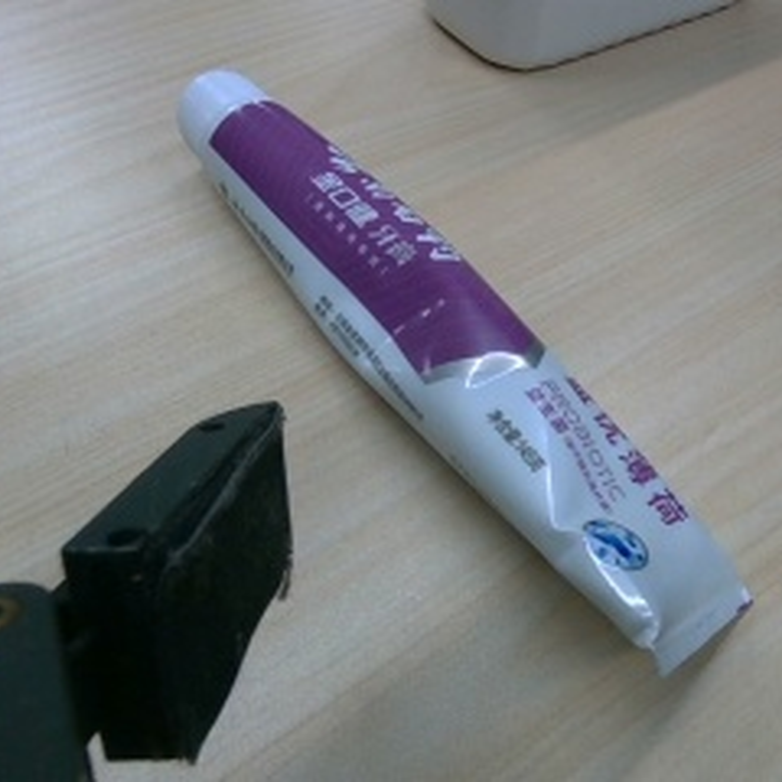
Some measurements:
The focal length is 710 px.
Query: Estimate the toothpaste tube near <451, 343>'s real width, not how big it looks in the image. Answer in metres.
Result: I'd put it at 0.033 m.
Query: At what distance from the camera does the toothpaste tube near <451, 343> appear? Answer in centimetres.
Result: The toothpaste tube near <451, 343> sits about 15.3 cm away.
